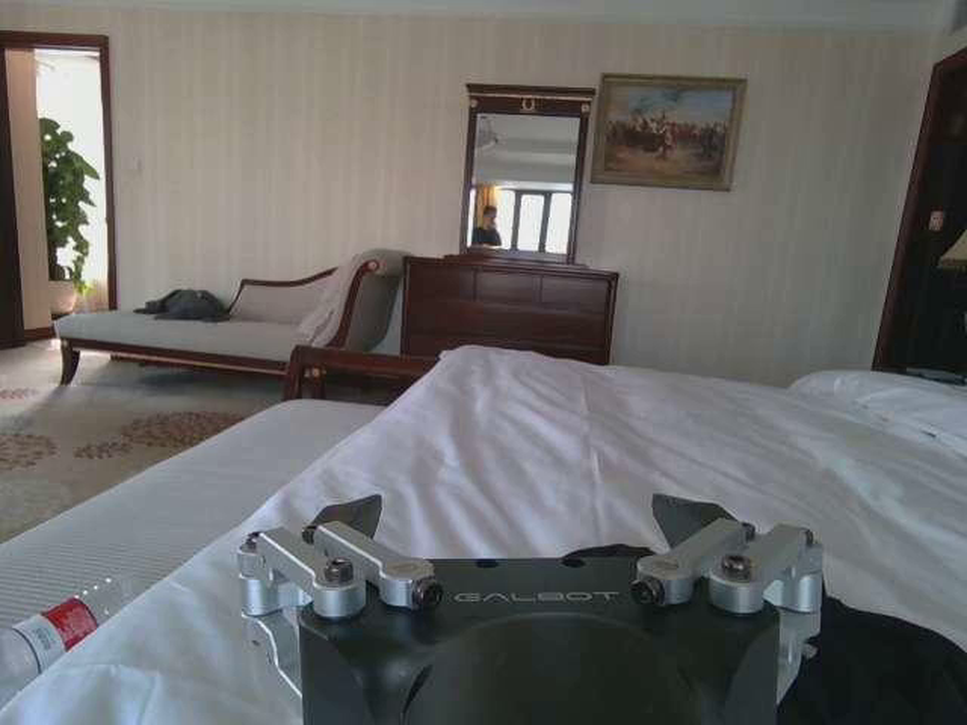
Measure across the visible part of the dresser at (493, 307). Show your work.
Real size ≈ 114.0 cm
Opposite edges: (403, 304), (612, 312)
Apparent size = √((612 - 403)² + (312 - 304)²) = 209 px
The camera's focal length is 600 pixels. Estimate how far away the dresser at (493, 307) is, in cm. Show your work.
Depth = focal length × real size / apparent size = 600 × 114.0 / 209 = 327.3 cm
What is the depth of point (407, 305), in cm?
331.3
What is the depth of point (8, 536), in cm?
172.2
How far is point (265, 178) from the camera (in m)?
3.788
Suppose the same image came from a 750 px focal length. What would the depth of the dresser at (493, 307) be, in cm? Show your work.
Depth = focal length × real size / apparent size = 750 × 114.0 / 209 = 409.1 cm
